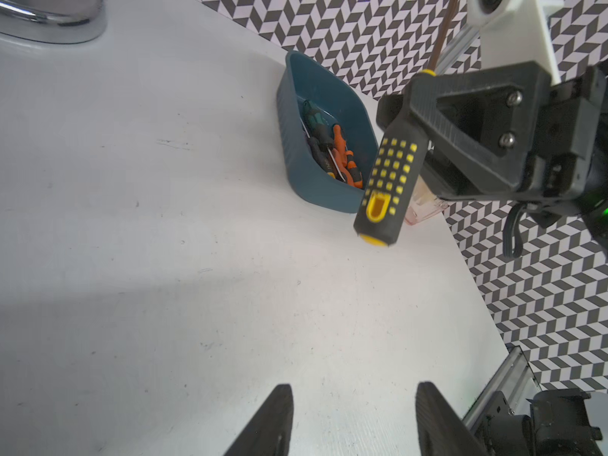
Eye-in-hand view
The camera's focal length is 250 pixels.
Compute the depth of the storage box located at column 291, row 130 in camera coordinates. Report lengths in cm. Tell me briefly.
About 34.2cm.
does the gripper's pointing line pass within 4.3cm of the storage box located at column 291, row 130
(Y/N)
N
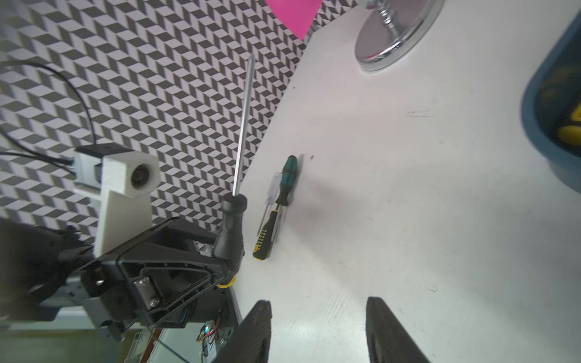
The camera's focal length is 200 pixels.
Compute the depth of the black-and-yellow screwdriver located at column 265, row 234 in camera coordinates. Report lengths in cm. Tell me briefly.
About 37.0cm.
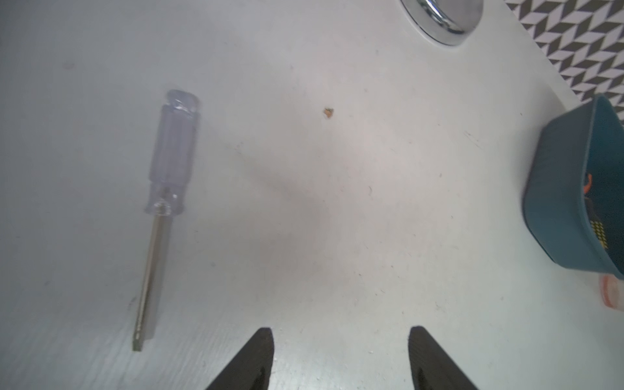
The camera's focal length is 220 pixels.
Compute the depth of the screwdriver located at column 162, row 202 in camera coordinates. Report lengths in cm. Tell me briefly.
About 14.2cm.
